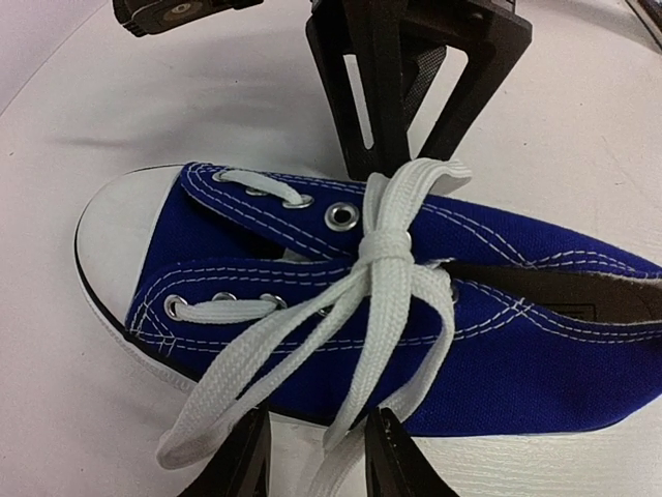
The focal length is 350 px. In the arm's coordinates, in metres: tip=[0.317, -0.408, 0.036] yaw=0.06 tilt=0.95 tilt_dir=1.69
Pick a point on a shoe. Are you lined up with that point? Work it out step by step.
Shoe: pixel (321, 297)
Spot straight below the gripper: (324, 420)
Offset right in the picture ≈ 0.002 m
Offset up in the picture ≈ 0.030 m
Picture right, in the arm's axes = (cos(yaw), sin(yaw)) = (cos(0.06), sin(0.06)) = (0.998, 0.060)
Picture up, in the arm's axes = (-sin(yaw), cos(yaw)) = (-0.060, 0.998)
Move = offset right · picture right + offset up · picture up = 0.002 · (0.998, 0.060) + 0.030 · (-0.060, 0.998) = (0.000, 0.030) m
New position = tip + move = (0.317, -0.408) + (0.000, 0.030) = (0.317, -0.378) m
Distance to move = √(0.000² + 0.030²) = 0.030 m
Lined up (within 0.02 m)? 0.030 ≥ 0.02, so no
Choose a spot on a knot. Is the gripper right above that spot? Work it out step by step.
Knot: pixel (383, 243)
Spot straight below the gripper: (324, 420)
Offset right in the picture ≈ 0.017 m
Offset up in the picture ≈ 0.039 m
Picture right, in the arm's axes = (cos(yaw), sin(yaw)) = (cos(0.06), sin(0.06)) = (0.998, 0.060)
Picture up, in the arm's axes = (-sin(yaw), cos(yaw)) = (-0.060, 0.998)
Move = offset right · picture right + offset up · picture up = 0.017 · (0.998, 0.060) + 0.039 · (-0.060, 0.998) = (0.015, 0.040) m
New position = tip + move = (0.317, -0.408) + (0.015, 0.040) = (0.332, -0.368) m
Distance to move = √(0.015² + 0.040²) = 0.043 m
Lined up (within 0.02 m)? 0.043 ≥ 0.02, so no
